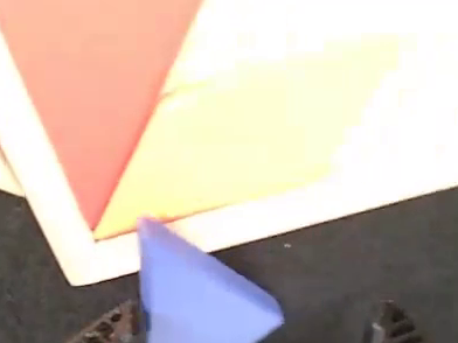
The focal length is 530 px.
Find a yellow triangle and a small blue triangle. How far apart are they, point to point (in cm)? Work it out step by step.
Yellow triangle: pixel (258, 131), depth ~ 11.3 cm
Small blue triangle: pixel (207, 314), depth ~ 12.3 cm
Gap in the image plane ~ 4.2 cm
Depth gap = 12.3 - 11.3 = 1.0 cm
Distance = sqrt(gap in the image plane**2 + depth gap**2) = sqrt(4.2**2 + 1.0**2) = 4.3 cm
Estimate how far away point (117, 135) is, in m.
0.112
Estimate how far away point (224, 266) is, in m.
0.126
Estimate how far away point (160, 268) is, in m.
0.118
